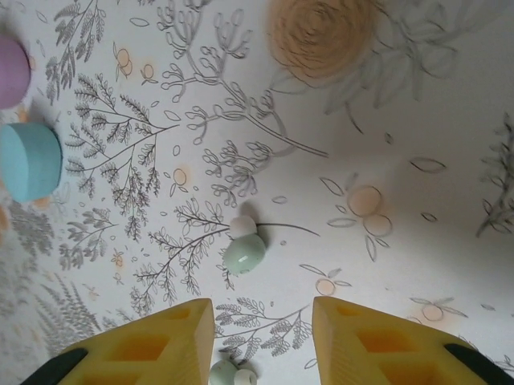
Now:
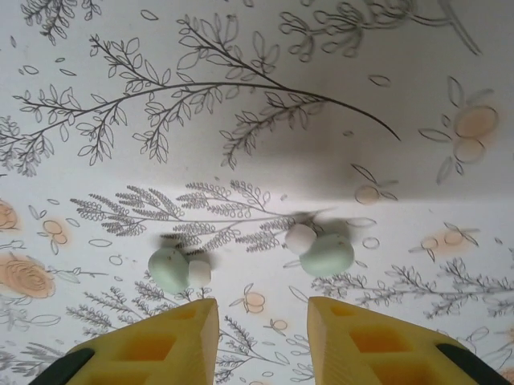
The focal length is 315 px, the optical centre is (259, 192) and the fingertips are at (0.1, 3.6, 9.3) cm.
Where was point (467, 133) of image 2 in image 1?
[364, 212]
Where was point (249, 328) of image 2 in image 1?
out of view
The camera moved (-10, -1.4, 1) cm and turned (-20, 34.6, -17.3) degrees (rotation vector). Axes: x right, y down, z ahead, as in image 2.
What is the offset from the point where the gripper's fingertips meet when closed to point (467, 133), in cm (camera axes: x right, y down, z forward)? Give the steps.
Same point in image 1: (364, 212)
Lens distortion: small
Corrected for the turn = (364, 212) rotated by (20, -34.6, 17.3) degrees = (176, 99)
Parallax in x = 176 - 467 = -291 px
Pixels from centre = 176 - 259 = -83 px
Depth = (focal length · move right - pixels from centre · move ahead) / parallax = (315 · (-10) - (-83) · 1) / (-291) = (-3150 - (-83)) / (-291) = -3067 / (-291) = 10.5 cm
Right of the camera = (x - centre x) · depth / focal length = (467 - 259) · 10.5 / 315 = 6.9 cm
Down from the camera = (y - centre y) · depth / focal length = (133 - 192) · 10.5 / 315 = -2.0 cm
From the fingertips = (right, down, depth) - fingertips = (6.9, -2.0, 10.5) - (0.1, 3.6, 9.3) = (6.8, -5.6, 1.2) cm
Between the fingers? no
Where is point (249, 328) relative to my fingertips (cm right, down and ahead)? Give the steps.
Same point in image 1: out of view, so can't triangulate
Estimated depth ≈ 16.0 cm
Right of the camera = (x - centre x) · depth / focal length = (249 - 259) · 16.0 / 315 = -0.5 cm
Down from the camera = (y - centre y) · depth / focal length = (328 - 192) · 16.0 / 315 = 6.9 cm
From the fingertips = (right, down, depth) - fingertips = (-0.5, 6.9, 16.0) - (0.1, 3.6, 9.3) = (-0.6, 3.3, 6.7) cm
Between the fingers? no
